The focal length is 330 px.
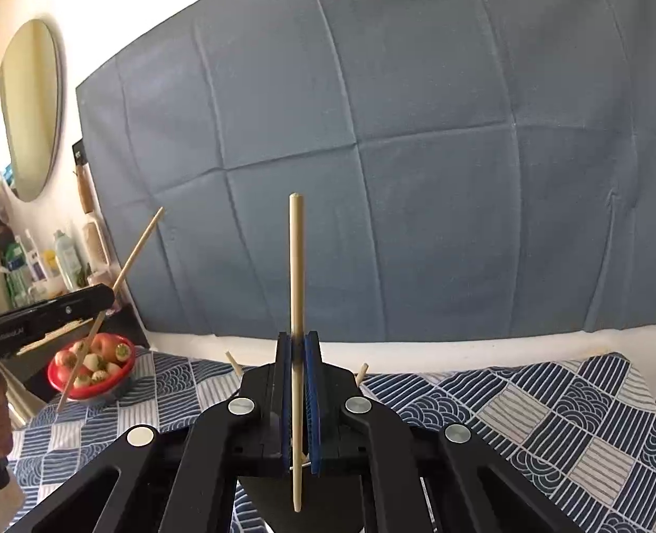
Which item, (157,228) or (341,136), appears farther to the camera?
(157,228)

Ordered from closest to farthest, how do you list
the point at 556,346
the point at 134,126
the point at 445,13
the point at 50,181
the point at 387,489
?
the point at 387,489 < the point at 445,13 < the point at 556,346 < the point at 134,126 < the point at 50,181

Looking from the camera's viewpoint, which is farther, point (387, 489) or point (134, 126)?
point (134, 126)

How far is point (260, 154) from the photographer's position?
439 mm

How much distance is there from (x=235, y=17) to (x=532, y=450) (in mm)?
679

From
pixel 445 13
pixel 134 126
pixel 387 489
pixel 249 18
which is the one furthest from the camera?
pixel 134 126

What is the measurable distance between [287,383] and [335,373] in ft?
0.052

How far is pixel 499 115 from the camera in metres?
0.329

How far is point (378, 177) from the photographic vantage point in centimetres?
40.6

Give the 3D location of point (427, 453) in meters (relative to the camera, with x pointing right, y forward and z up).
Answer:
(0.026, 0.070, -0.047)

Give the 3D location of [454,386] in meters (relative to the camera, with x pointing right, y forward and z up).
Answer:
(0.171, 0.390, -0.158)

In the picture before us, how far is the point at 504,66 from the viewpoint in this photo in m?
0.301

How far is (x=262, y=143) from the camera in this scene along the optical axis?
1.416ft

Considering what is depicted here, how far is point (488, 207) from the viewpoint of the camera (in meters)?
0.378

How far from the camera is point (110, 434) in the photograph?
367mm

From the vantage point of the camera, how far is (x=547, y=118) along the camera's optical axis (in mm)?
308

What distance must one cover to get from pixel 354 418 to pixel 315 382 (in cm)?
2.0

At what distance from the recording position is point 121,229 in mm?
591

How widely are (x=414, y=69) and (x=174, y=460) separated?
1.399 feet

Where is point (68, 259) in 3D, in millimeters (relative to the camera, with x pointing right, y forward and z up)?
(-670, 647, 15)

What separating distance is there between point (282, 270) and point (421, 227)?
0.729ft

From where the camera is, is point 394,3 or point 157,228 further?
point 157,228

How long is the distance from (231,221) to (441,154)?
32.9 centimetres
